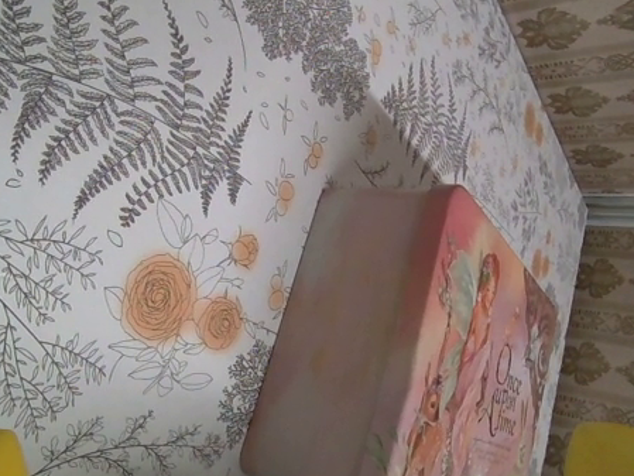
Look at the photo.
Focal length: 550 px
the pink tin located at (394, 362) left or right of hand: Right.
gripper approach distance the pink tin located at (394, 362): 5.6 in.
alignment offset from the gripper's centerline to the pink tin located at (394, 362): Right by 1.9 in and down by 3.6 in.
